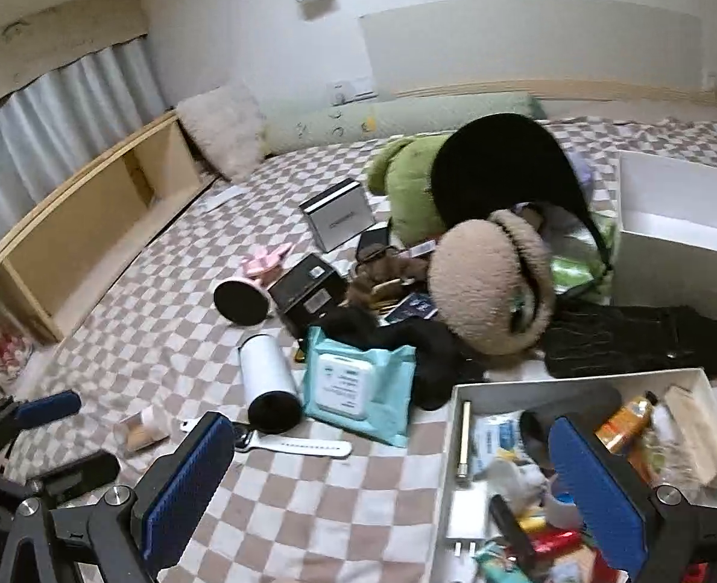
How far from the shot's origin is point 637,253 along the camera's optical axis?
0.332m

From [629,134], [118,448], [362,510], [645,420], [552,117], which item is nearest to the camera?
[645,420]

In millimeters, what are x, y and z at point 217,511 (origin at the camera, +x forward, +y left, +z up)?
(353, 168, -248)

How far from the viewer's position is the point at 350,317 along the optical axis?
0.448 metres

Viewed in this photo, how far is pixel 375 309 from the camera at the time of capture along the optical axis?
0.522 m

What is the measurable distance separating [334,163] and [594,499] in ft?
3.494

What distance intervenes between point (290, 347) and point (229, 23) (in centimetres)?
126.1

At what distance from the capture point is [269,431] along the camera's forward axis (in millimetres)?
418

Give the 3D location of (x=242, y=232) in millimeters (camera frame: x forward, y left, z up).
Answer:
(857, 280, 143)

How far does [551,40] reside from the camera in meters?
0.855

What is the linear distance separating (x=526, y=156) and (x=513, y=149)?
0.017m

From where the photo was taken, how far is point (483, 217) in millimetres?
410

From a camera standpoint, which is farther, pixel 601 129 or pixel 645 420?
pixel 601 129

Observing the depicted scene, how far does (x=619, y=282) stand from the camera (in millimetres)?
368

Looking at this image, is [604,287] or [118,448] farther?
[118,448]

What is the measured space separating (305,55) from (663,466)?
4.600 feet

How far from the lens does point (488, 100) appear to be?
3.203 feet

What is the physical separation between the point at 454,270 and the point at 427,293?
117 millimetres

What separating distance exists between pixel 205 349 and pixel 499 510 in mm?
510

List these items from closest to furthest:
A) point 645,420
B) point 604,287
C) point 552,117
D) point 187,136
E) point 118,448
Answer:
point 645,420, point 604,287, point 118,448, point 552,117, point 187,136

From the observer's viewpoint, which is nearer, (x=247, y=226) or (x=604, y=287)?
(x=604, y=287)

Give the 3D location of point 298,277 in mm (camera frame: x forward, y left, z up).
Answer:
(569, 93, 21)

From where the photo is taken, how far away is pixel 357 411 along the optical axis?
379 millimetres
